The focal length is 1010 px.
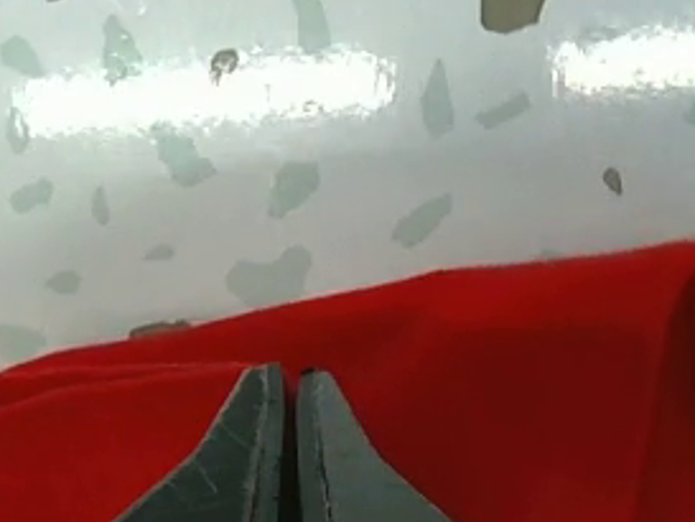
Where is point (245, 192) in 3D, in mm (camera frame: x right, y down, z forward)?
(-23, -15, 225)

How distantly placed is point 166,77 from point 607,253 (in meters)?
0.10

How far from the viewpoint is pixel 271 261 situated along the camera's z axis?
0.23 meters

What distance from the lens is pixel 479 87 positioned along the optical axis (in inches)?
7.90

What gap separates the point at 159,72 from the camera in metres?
0.23

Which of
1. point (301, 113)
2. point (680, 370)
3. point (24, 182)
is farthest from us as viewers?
point (24, 182)

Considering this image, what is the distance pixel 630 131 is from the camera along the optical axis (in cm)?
19.1

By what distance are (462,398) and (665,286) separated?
0.05 m

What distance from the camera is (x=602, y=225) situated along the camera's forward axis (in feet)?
0.64

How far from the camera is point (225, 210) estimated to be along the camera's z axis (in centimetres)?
22.7

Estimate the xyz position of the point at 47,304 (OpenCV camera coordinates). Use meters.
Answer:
(-0.077, 0.011, 0.251)

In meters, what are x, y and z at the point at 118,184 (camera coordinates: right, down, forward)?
(-0.055, -0.018, 0.238)

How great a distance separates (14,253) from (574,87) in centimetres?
14.5

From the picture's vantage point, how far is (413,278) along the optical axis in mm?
208

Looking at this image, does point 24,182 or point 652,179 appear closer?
point 652,179

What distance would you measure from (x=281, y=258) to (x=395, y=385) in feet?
0.14

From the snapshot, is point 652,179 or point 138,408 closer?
point 652,179

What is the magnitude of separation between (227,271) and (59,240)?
0.158 ft

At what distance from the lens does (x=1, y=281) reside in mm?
256

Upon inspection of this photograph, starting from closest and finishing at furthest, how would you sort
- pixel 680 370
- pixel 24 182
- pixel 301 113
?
1. pixel 680 370
2. pixel 301 113
3. pixel 24 182

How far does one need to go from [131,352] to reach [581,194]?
4.33 inches

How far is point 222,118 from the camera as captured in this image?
0.22 metres
